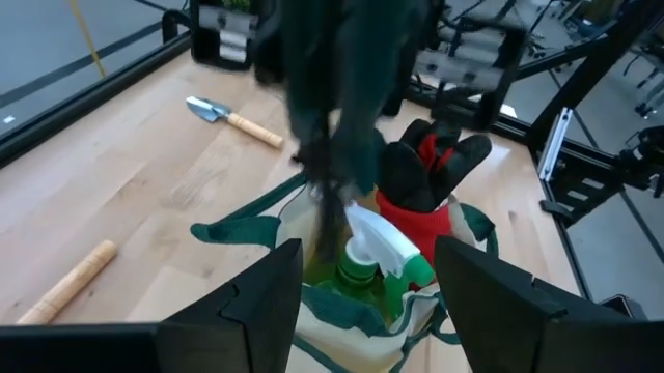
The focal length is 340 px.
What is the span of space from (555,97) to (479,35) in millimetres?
649

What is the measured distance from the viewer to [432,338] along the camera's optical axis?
36.1cm

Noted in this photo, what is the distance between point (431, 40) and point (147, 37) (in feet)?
8.917

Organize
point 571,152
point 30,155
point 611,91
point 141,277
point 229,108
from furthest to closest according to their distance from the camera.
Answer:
point 611,91
point 571,152
point 229,108
point 30,155
point 141,277

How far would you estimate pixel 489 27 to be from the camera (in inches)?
6.70

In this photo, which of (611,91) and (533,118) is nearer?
(533,118)

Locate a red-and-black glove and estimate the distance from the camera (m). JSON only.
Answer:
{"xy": [425, 177], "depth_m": 0.262}

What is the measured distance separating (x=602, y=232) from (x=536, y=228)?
2.231 metres

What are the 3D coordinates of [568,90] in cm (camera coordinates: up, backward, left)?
(19.8, -66.5, -46.6)

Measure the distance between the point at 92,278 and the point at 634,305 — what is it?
604mm

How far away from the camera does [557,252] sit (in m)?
0.521

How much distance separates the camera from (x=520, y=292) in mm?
66

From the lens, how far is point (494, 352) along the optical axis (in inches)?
2.90

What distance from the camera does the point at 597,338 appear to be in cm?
4.8

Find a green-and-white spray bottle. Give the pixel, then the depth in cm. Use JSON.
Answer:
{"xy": [379, 254], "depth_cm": 22.9}

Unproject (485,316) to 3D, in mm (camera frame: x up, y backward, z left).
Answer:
(-29, -77, -34)

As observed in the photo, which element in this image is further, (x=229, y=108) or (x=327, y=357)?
(x=229, y=108)

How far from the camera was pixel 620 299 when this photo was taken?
1.364ft

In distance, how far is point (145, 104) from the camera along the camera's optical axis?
0.488 metres
